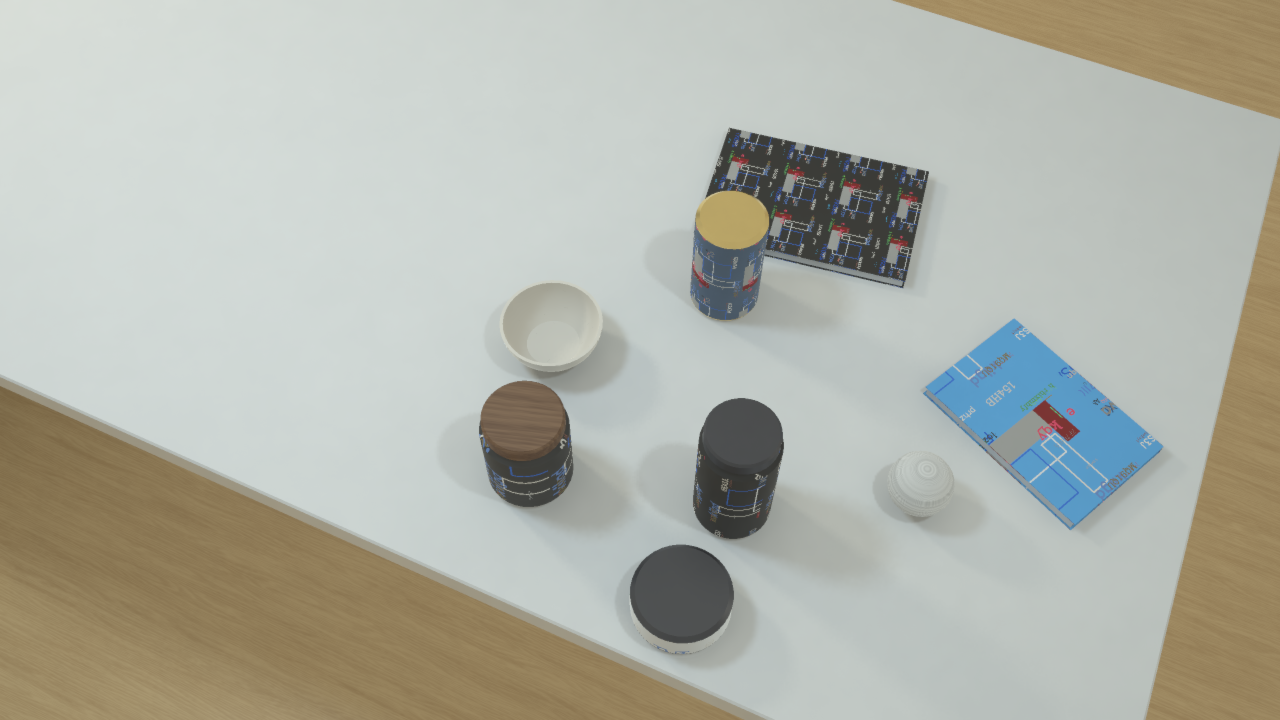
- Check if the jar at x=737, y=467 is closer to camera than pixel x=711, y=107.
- yes
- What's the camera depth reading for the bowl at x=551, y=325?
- It's roughly 1176 mm from the lens.
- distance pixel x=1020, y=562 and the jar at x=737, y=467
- Around 286 mm.
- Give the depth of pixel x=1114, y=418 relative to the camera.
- About 1116 mm from the camera.
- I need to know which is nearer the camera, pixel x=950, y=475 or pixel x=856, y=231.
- Pixel x=950, y=475 sits closer.
